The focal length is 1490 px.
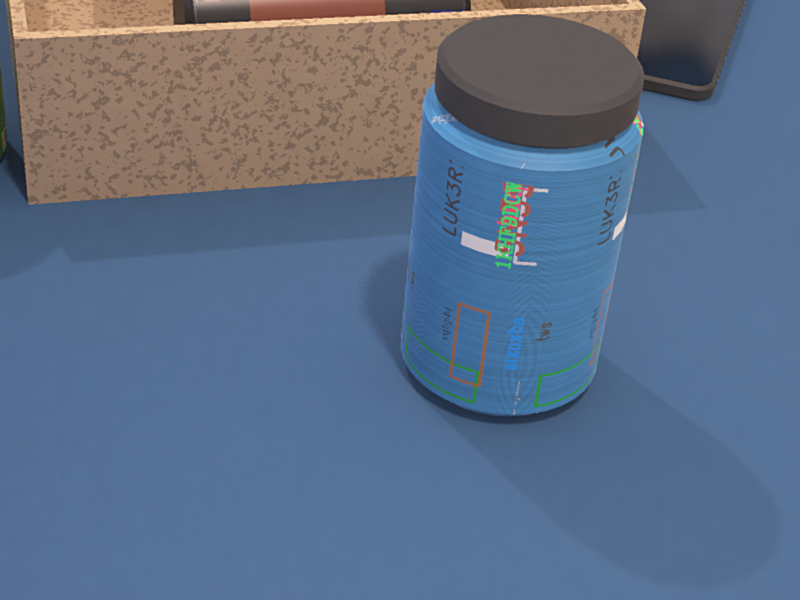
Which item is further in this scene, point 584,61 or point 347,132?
point 347,132

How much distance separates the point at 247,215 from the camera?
2.024 feet

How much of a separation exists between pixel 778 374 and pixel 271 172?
8.86 inches

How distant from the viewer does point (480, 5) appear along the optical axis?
78.7 cm

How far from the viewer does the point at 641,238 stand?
2.051 ft

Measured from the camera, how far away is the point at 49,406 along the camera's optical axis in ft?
1.684

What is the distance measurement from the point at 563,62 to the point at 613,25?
16.6cm

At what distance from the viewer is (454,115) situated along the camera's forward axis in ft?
1.533

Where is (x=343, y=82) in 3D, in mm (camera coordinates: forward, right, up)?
(614, -23, 90)

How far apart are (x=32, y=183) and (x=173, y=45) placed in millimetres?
83

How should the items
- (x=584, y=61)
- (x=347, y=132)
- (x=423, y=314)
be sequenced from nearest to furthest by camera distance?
(x=584, y=61), (x=423, y=314), (x=347, y=132)

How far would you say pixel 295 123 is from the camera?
620mm

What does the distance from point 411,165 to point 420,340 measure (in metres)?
0.147

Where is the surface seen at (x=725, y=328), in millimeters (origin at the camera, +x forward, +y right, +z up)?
(579, 126, -11)

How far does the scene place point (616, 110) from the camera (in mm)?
459

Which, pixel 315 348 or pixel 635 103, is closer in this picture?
pixel 635 103

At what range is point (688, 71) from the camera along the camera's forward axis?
733 millimetres
